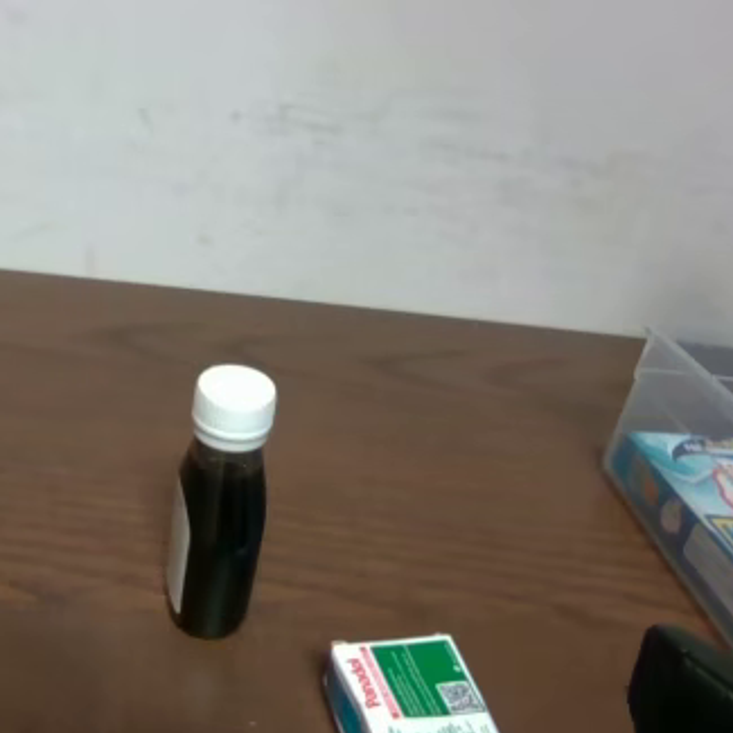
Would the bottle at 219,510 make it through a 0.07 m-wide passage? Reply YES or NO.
YES
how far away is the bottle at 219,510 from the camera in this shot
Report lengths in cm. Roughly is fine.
approximately 28 cm
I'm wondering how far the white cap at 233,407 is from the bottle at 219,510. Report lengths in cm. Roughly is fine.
approximately 4 cm
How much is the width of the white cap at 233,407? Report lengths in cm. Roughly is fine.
approximately 3 cm
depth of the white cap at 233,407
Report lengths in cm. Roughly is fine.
approximately 26 cm
